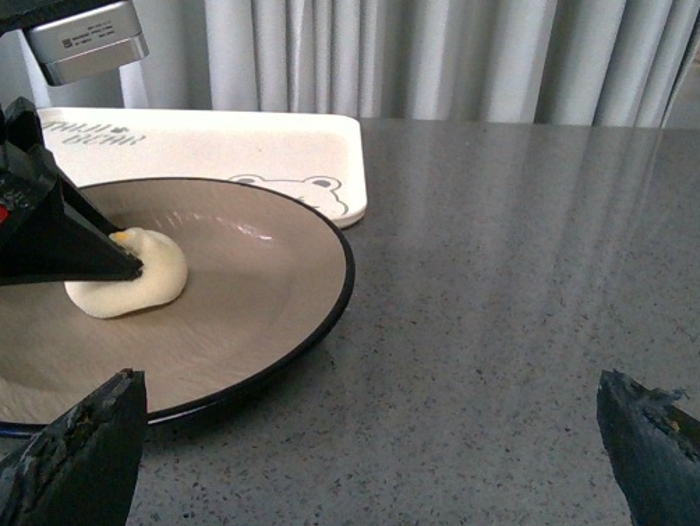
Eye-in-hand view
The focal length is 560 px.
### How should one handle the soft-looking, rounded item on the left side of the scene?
Grasp it gently, without squeezing.

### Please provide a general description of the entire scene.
A speckled grey tabletop stands in front of pale, pleated curtains. On the left, a round beige dish with a dark rim contains a small cream-coloured item, and a pale tray with printed lettering and a cartoon animal face lies behind it. Black gripper parts and a silver device are visible at the left, with further dark finger-like parts at the lower corners.

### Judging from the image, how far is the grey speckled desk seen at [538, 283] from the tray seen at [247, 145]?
345 millimetres

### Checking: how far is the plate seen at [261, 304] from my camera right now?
297 millimetres

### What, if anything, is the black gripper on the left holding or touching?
It is touching a small, rounded, cream-coloured item that resembles a bun.

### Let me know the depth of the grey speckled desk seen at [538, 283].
381 millimetres

